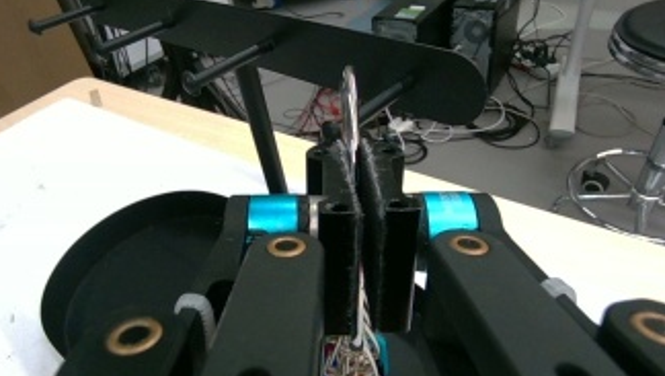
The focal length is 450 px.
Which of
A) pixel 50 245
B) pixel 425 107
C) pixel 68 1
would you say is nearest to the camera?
pixel 425 107

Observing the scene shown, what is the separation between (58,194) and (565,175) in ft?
4.227

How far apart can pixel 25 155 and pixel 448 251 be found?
0.567m

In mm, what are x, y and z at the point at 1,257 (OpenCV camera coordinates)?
(-287, 60, 371)

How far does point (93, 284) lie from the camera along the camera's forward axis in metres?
0.332

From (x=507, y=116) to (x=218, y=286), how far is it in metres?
1.644

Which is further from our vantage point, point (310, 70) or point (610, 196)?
point (610, 196)

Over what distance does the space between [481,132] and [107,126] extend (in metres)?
1.251

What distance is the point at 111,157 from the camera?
474mm

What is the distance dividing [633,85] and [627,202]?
2.201 feet

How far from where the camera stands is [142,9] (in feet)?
0.746

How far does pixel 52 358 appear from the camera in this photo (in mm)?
289

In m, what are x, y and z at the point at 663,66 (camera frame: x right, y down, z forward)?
(0.544, -0.198, 0.755)

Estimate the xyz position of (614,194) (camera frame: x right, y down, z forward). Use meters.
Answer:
(0.715, 0.016, 1.152)

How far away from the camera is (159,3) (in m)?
0.216

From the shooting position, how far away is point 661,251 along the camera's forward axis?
32.2cm

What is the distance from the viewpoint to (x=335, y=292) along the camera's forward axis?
0.296 ft

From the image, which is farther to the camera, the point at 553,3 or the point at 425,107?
the point at 553,3

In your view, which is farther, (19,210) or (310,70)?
(19,210)

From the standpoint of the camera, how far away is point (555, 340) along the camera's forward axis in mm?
55

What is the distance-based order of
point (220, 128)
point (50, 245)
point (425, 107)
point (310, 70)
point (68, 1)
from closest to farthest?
point (425, 107) < point (310, 70) < point (50, 245) < point (220, 128) < point (68, 1)

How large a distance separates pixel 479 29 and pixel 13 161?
4.606 ft

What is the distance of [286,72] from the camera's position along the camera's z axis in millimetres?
184
